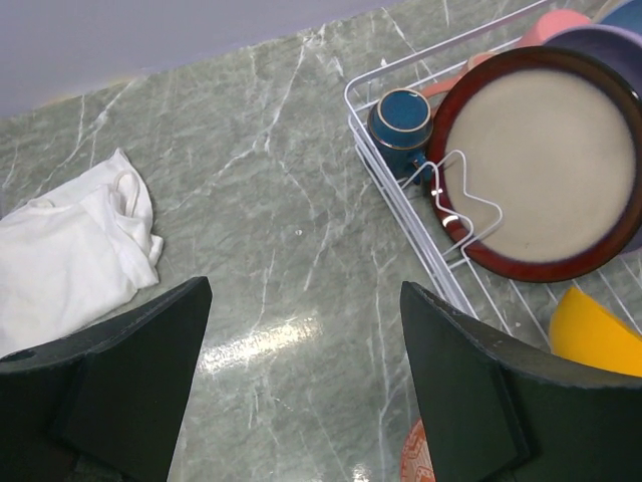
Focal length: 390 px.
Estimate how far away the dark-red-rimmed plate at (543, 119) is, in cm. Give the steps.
Physical span ≈ 19.8 cm
Edge pixels: (534, 47), (534, 281)
Span in pixels = 281 - 47 = 234 px
Distance = focal length * physical span / span in pixels = 390 * 19.8 / 234 = 33.0 cm
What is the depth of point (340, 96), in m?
0.499
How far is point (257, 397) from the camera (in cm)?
40.1
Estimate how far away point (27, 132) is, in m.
0.493
